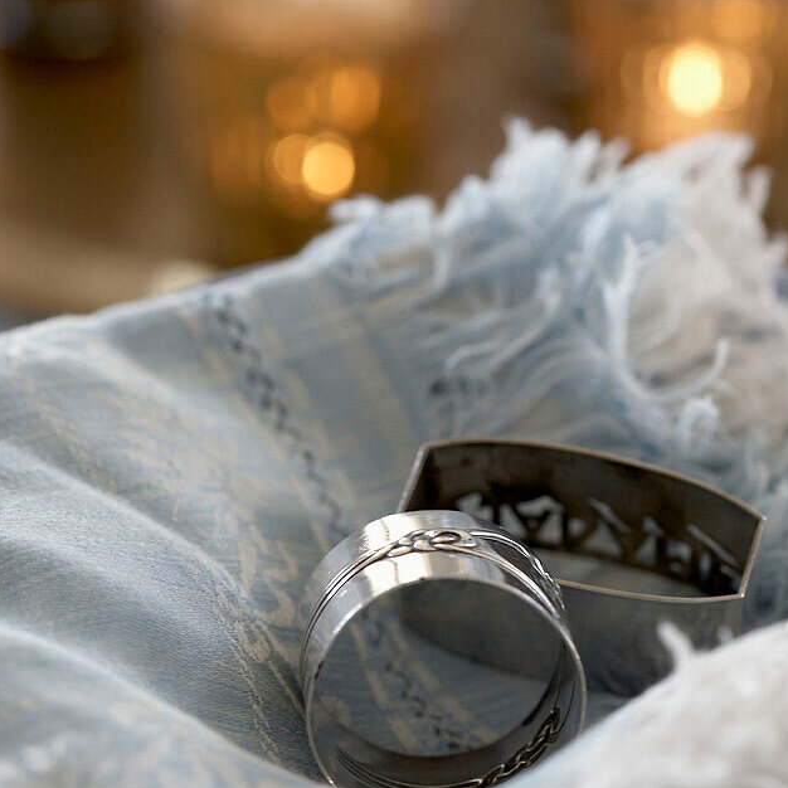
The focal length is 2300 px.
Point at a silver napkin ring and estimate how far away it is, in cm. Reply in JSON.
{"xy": [611, 541], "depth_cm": 35.3}
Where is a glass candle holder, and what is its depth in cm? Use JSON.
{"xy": [298, 78], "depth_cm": 57.9}
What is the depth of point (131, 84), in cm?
66.7
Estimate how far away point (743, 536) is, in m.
0.34
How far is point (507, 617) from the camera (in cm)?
33.0
